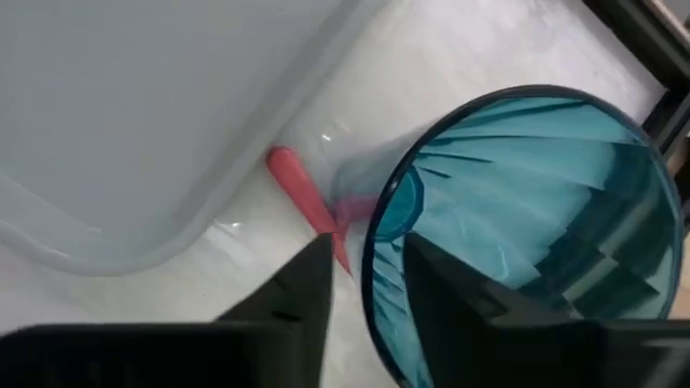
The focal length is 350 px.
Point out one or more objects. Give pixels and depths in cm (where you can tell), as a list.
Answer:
- teal cup (529,216)
- pink-handled fork (307,199): 23.3 cm

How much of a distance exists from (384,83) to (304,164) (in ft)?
0.252

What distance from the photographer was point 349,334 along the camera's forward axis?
0.266 m

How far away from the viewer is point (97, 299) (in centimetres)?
22.3

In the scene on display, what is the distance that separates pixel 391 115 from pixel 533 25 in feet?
0.420

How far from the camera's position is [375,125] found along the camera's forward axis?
238mm

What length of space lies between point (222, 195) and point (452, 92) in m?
0.171

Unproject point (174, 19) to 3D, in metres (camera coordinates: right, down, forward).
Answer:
(-0.104, -0.105, 0.212)

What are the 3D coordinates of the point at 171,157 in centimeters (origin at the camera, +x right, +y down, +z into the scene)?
(-10.7, -2.2, 21.9)

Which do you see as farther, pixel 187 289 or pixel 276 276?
pixel 187 289

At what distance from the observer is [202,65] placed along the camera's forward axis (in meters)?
0.217

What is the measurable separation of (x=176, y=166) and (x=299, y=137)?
7.9cm

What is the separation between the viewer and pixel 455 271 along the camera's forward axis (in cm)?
7.9

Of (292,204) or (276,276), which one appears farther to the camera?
(292,204)

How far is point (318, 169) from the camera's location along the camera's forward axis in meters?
0.235

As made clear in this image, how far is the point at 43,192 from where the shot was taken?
8.23 inches

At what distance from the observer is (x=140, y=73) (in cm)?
21.2
